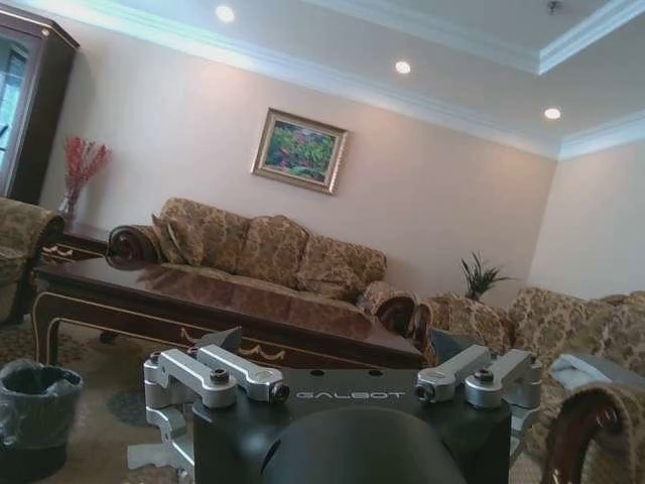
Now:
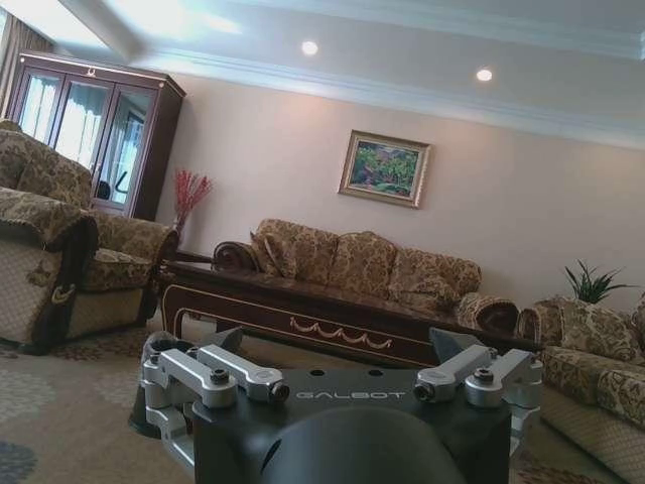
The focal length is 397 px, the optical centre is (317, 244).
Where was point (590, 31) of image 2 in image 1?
[498, 41]
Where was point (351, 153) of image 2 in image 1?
[267, 133]
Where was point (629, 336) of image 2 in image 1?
[503, 333]
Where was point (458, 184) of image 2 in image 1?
[371, 172]
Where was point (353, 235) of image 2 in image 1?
[264, 219]
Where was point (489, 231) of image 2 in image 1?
[397, 221]
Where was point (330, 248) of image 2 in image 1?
[240, 232]
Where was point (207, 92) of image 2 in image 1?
[105, 46]
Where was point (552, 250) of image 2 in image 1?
[452, 242]
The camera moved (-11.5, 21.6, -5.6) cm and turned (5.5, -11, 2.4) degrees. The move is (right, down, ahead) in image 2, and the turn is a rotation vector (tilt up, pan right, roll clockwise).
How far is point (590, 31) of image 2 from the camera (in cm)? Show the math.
Match in image 1: (498, 41)
Lens distortion: small
Without the rotation = (498, 41) rotated by (-5.5, 11, -2.4) degrees = (580, 58)
Parallax in y = 58 − 31 = 27 px
Pixels from centre = 58 − 244 = -186 px
Depth = (focal length × move down − pixels from centre × move ahead) ÷ parallax = (397 × 21.6 − (-186) × (-5.6)) ÷ 27 = (8575.2 − 1041.6) ÷ 27 = 7533.6 ÷ 27 = 279.0 cm
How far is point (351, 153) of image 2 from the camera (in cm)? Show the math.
Match in image 1: (267, 133)
Lens distortion: small
Without the rotation = (267, 133) rotated by (-5.5, 11, -2.4) degrees = (340, 174)
Parallax in y = 174 − 153 = 21 px
Pixels from centre = 174 − 244 = -70 px
Depth = (focal length × move down − pixels from centre × move ahead) ÷ parallax = (397 × 21.6 − (-70) × (-5.6)) ÷ 21 = (8575.2 − 392) ÷ 21 = 8183.2 ÷ 21 = 389.7 cm
